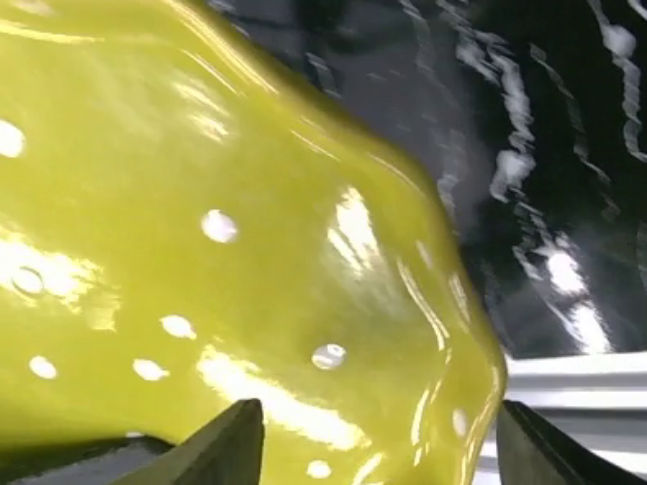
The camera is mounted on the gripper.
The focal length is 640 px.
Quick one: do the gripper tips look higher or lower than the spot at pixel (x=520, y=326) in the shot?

lower

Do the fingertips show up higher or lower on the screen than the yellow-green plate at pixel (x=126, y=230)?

lower

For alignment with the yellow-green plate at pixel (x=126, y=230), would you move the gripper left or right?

left

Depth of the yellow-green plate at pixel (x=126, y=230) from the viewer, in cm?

14.8 cm

